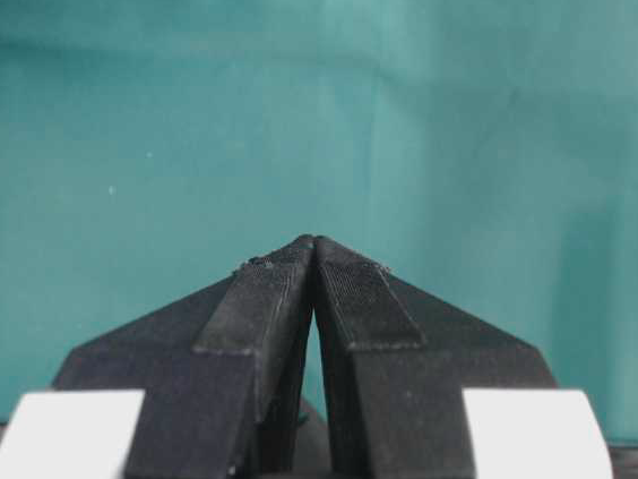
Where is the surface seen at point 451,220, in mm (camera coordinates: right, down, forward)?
(86, -13, 469)

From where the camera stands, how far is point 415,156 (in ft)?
1.514

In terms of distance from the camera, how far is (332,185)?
1.499ft

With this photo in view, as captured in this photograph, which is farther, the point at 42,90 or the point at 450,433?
the point at 42,90

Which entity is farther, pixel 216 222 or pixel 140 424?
pixel 216 222

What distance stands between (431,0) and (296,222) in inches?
6.43

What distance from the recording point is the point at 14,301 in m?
0.443

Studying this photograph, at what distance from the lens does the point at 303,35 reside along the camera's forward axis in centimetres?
44.4

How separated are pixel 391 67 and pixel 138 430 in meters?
0.412

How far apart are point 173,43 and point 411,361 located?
0.397 m

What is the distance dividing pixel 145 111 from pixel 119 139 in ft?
0.078

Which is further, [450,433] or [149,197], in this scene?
[149,197]

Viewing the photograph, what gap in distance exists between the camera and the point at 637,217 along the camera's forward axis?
0.483 metres

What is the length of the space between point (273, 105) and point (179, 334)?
375 mm

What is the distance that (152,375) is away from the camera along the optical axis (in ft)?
0.239

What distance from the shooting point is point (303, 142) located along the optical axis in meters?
0.452

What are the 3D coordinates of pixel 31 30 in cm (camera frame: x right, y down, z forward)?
(-17.3, -12.6, 42.6)

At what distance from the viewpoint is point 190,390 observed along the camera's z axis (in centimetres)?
7.1

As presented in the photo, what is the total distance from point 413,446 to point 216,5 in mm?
412

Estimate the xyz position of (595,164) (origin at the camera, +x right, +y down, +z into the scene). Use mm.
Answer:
(182, -49, 476)

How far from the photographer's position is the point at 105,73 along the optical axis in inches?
17.06
